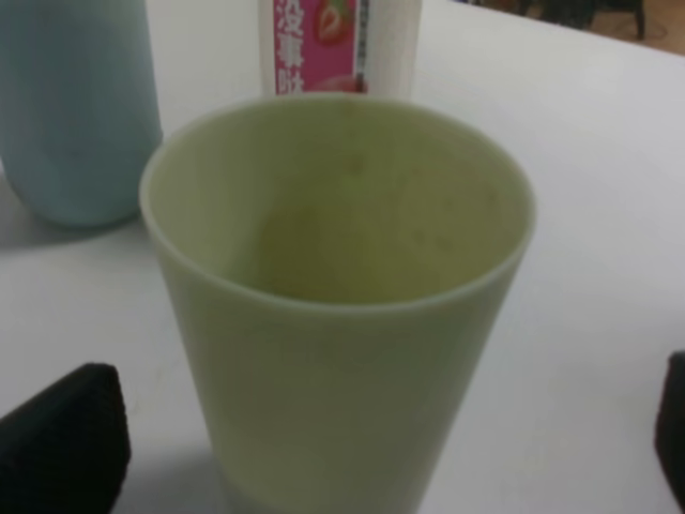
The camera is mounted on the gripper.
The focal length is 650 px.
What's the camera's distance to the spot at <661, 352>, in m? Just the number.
0.281

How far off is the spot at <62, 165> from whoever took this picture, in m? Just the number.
0.300

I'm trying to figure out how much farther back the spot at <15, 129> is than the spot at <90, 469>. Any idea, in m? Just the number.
0.179

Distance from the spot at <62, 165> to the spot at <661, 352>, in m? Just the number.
0.278

